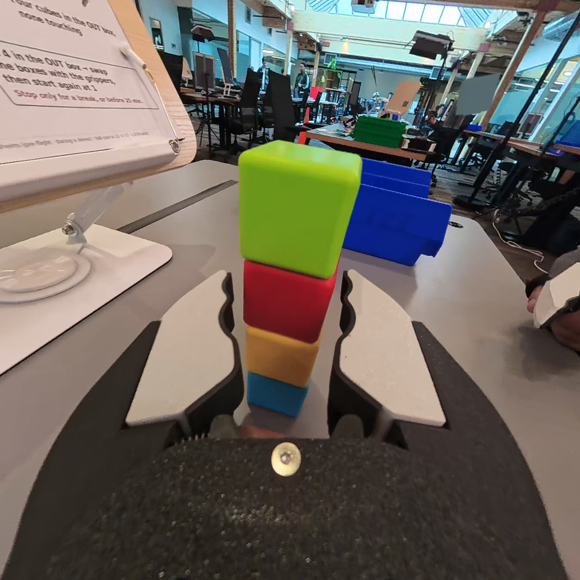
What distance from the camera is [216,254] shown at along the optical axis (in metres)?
0.337

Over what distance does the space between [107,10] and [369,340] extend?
1.145 feet

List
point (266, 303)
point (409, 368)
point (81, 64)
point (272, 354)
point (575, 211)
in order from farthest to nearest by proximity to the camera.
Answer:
point (575, 211)
point (81, 64)
point (272, 354)
point (266, 303)
point (409, 368)

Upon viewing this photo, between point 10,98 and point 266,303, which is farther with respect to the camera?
point 10,98

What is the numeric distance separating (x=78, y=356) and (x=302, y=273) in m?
0.207

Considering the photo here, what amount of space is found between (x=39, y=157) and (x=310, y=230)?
187 mm

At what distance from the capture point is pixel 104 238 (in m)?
0.325

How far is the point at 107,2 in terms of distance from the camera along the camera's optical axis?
215mm

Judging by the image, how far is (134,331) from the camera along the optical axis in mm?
221

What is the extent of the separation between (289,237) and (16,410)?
0.218m

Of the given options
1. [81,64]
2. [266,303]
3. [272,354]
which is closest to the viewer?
[266,303]

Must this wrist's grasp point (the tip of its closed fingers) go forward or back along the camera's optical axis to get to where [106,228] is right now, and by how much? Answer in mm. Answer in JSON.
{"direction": "forward", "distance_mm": 203}

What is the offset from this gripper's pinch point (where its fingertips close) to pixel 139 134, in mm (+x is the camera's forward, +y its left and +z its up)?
(75, 134, 130)

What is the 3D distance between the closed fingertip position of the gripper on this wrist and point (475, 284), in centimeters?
35.3

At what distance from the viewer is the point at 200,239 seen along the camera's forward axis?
1.189 ft

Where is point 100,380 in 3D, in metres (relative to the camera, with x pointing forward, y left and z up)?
(0.068, 0.053, -0.025)

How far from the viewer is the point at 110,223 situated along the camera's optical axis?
0.364 meters

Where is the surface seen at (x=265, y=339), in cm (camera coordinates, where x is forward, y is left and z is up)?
(13.2, 1.3, -2.7)

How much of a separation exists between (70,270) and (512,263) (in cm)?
283.0

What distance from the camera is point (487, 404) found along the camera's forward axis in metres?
0.063

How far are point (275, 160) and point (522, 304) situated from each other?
41.7 centimetres

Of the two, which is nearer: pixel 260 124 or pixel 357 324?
pixel 357 324

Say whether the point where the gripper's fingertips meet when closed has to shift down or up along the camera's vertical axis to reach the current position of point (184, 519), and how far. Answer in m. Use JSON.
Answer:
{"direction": "down", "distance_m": 0.049}

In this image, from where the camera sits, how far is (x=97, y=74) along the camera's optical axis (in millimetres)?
196

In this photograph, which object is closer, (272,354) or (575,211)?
(272,354)

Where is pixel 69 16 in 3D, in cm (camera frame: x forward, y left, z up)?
(18.4, 16.7, 20.7)

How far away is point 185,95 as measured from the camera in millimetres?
2649
